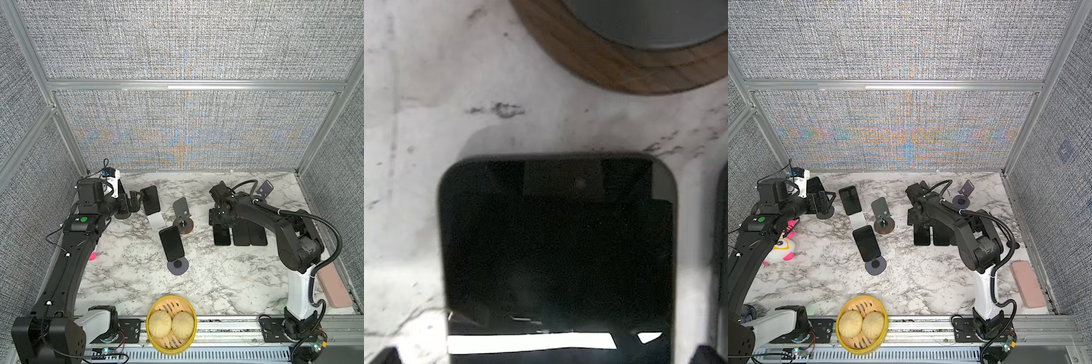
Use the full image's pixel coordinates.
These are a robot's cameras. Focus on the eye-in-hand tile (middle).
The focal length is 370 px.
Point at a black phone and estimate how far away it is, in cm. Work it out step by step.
Location: (557, 278)
Opposite edges: (447, 328), (673, 328)
Size in the image = 673 - 447 = 226 px
Real size ~ 7.2 cm
Depth = focal length * real size / size in the image = 370 * 7.2 / 226 = 11.8 cm
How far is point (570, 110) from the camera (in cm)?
11.5
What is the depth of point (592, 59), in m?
0.105
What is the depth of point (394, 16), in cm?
11.3
